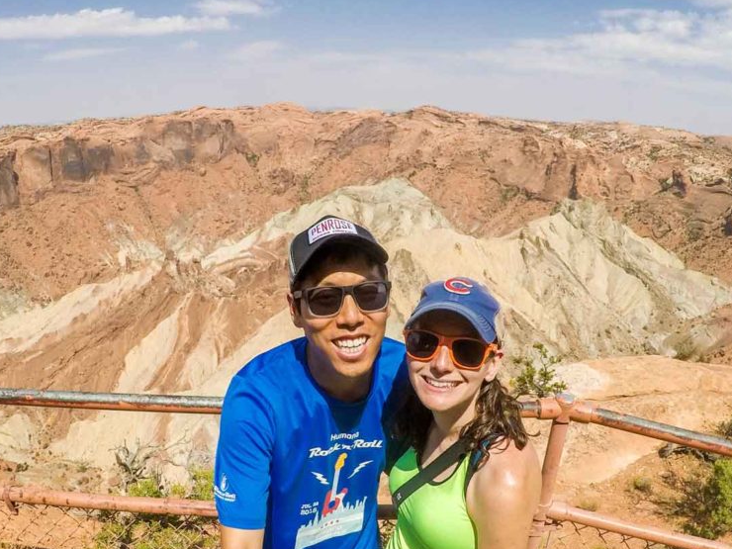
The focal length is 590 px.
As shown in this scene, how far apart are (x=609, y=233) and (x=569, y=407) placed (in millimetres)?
50849

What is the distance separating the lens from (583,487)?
12.0 metres

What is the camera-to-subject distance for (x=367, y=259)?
2.11 meters

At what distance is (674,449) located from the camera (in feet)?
41.2

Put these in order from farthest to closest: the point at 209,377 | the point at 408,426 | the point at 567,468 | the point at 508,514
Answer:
1. the point at 209,377
2. the point at 567,468
3. the point at 408,426
4. the point at 508,514

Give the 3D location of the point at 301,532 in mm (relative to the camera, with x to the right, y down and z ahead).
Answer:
(-238, 951, 2158)

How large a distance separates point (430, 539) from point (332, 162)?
79358mm

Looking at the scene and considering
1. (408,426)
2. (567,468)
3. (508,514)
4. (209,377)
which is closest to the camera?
(508,514)

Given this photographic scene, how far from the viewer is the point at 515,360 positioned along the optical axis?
16.8m

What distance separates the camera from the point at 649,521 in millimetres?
10074

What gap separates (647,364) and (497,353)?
61.1ft

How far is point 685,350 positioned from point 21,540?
36.0m

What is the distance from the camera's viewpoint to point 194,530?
584 centimetres

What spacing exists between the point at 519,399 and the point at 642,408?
14681 millimetres

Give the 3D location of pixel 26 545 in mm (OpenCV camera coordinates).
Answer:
(-3680, 2935, 6352)

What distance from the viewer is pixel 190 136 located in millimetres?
79744

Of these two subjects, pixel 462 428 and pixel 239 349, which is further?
pixel 239 349

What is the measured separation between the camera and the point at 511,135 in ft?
242

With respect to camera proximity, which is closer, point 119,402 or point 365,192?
point 119,402

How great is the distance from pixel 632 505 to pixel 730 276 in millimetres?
42903

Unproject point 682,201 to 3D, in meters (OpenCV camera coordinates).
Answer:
(31.00, -7.18, 57.42)

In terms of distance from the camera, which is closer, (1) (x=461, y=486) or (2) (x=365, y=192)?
(1) (x=461, y=486)

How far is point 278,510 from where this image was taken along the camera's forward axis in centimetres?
211
